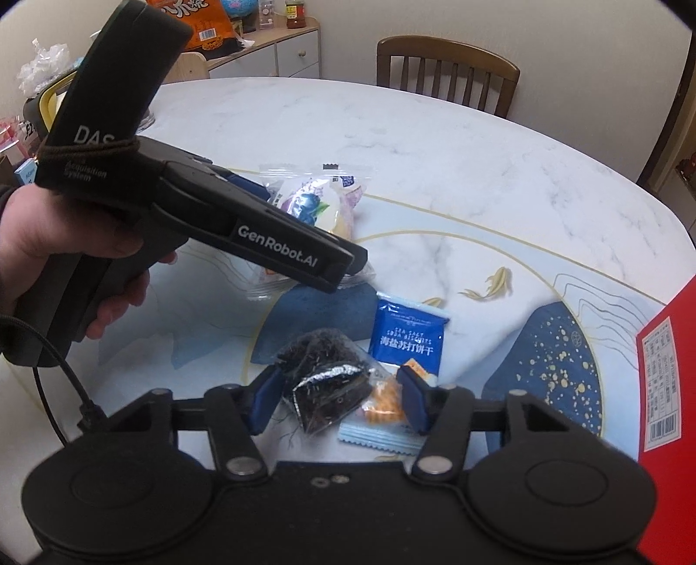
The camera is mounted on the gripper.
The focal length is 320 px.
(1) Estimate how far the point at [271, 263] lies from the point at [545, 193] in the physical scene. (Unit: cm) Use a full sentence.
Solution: As the crow flies, the point at [545, 193] to the point at [271, 263] is 33.1 centimeters.
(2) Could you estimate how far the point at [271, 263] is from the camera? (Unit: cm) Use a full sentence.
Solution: The camera sees the point at [271, 263] at a depth of 12.1 centimeters.
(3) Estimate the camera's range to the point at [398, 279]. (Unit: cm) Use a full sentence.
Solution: The point at [398, 279] has a depth from the camera of 22.8 centimeters.
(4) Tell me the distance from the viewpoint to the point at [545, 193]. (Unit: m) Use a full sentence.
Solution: The estimated depth of the point at [545, 193] from the camera is 0.300 meters.
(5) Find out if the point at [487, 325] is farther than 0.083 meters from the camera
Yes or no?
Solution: Yes
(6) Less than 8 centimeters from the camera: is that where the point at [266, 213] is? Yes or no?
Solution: No
